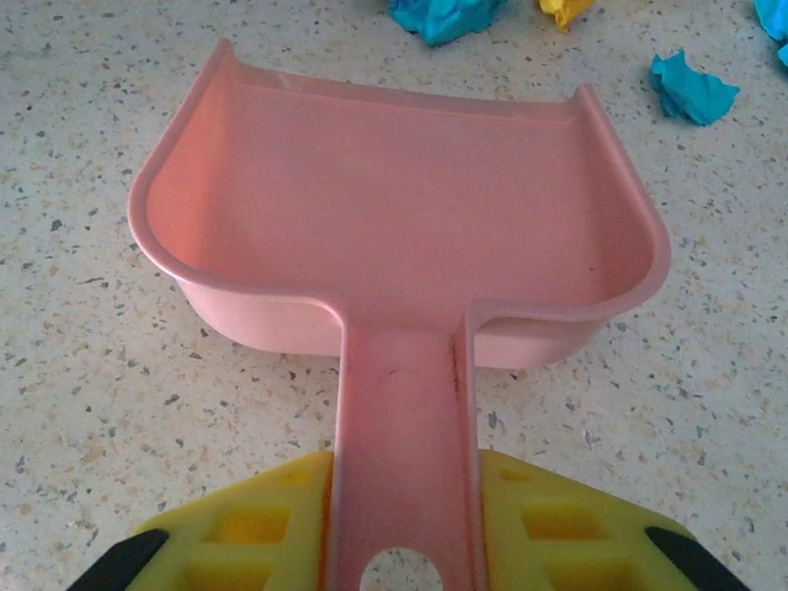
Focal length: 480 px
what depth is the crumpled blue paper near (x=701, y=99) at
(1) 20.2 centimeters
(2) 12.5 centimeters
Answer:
1
